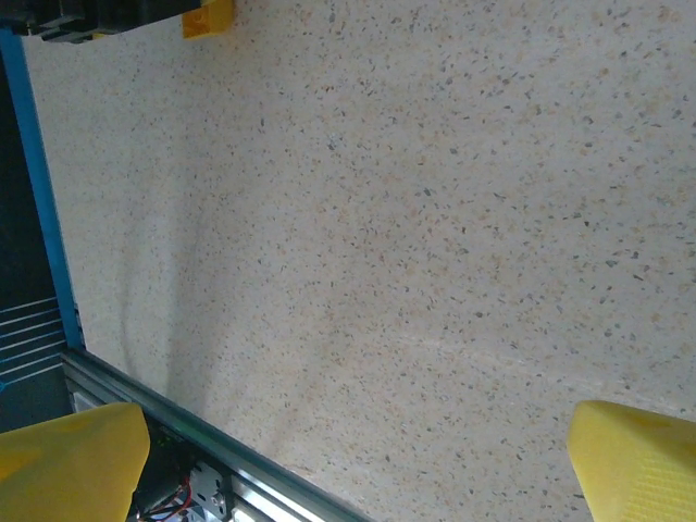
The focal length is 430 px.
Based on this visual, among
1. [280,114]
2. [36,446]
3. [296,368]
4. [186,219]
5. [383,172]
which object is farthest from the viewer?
[186,219]

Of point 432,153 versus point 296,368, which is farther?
point 296,368

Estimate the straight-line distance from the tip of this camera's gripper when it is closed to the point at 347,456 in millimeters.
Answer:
263

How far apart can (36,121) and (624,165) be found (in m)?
0.670

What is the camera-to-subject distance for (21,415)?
2.132 feet

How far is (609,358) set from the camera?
0.203m

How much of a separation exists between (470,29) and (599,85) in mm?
66

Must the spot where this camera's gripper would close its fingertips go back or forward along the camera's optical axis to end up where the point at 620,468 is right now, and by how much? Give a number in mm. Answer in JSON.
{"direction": "back", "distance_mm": 17}

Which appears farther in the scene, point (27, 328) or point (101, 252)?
point (27, 328)

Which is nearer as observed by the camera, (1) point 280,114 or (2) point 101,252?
(1) point 280,114

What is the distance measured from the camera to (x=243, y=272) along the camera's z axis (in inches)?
13.91

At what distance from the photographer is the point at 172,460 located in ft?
1.555

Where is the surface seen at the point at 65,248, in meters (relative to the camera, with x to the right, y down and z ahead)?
(-0.384, -0.023, 0.570)

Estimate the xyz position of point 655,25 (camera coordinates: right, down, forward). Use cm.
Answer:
(12.0, -9.4, 16.6)

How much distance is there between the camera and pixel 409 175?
24.4cm

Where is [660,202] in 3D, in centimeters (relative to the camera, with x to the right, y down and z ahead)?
(13.1, -2.6, 17.8)

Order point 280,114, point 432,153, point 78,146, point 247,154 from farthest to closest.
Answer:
1. point 78,146
2. point 247,154
3. point 280,114
4. point 432,153

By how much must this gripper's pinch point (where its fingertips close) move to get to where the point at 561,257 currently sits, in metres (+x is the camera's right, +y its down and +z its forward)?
(0.102, -0.039, 0.113)

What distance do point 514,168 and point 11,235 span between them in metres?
0.692

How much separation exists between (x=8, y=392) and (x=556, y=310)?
76.4cm

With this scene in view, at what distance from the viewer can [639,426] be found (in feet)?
0.246

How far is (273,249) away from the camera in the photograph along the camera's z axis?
12.80 inches

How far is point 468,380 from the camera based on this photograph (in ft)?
0.826

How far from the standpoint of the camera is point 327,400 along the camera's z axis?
0.329 m

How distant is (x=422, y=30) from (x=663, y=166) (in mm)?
131

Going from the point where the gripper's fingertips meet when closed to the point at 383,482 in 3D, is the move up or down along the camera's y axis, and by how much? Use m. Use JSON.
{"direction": "down", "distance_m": 0.126}

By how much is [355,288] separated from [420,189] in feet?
0.270
